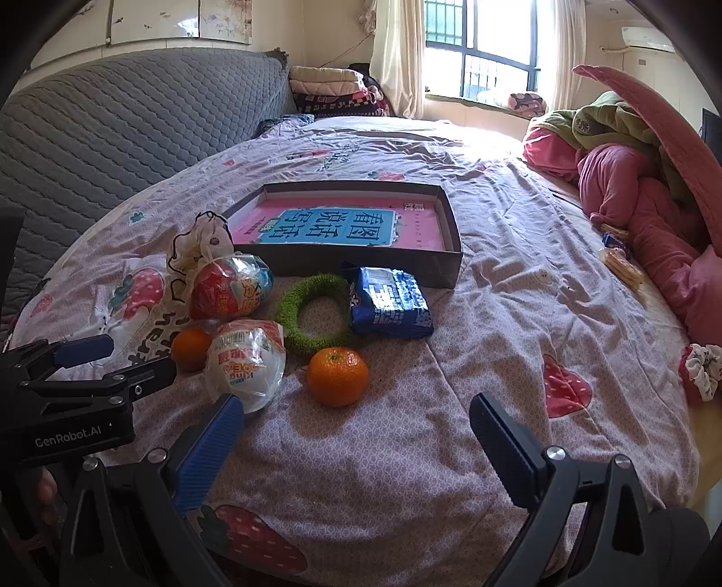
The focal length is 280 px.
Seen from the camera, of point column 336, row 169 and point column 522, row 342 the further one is point column 336, row 169.
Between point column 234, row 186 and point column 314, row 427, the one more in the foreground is point column 314, row 427.
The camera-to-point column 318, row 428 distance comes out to 15.9 centimeters.
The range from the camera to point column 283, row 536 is 11.4 centimeters.
